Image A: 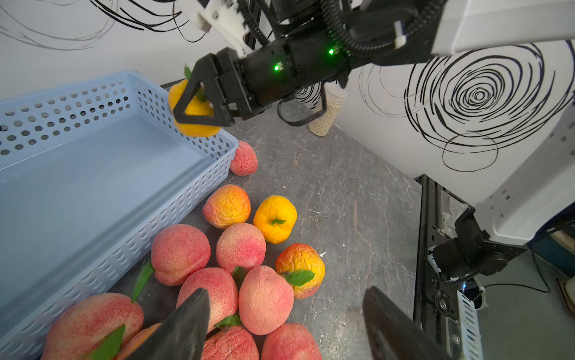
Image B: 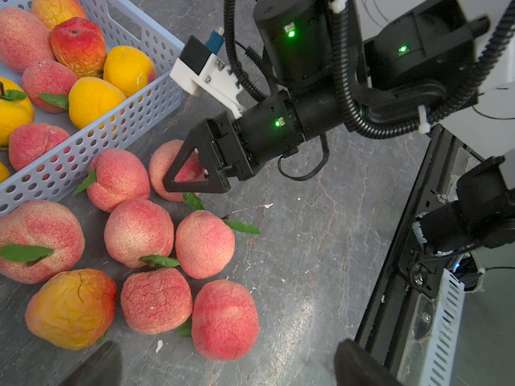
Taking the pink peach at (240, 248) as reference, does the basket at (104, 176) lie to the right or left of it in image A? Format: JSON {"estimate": "left"}
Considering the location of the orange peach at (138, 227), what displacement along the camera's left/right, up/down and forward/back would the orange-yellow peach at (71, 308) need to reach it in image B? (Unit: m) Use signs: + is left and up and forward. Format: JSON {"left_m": -0.045, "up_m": 0.061, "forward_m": 0.033}
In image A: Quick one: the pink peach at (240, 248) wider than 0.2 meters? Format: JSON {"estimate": false}
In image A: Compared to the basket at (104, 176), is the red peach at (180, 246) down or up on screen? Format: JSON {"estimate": "down"}
